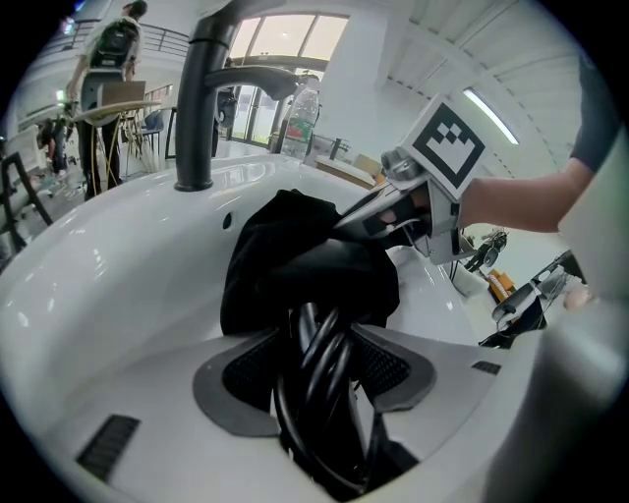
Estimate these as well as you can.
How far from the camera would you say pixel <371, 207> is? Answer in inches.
5.3
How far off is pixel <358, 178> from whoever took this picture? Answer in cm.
84.6
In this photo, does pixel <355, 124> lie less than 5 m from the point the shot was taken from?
Yes.
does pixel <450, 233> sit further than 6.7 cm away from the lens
Yes.
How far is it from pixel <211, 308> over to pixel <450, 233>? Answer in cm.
26.6
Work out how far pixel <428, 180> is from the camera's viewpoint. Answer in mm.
90
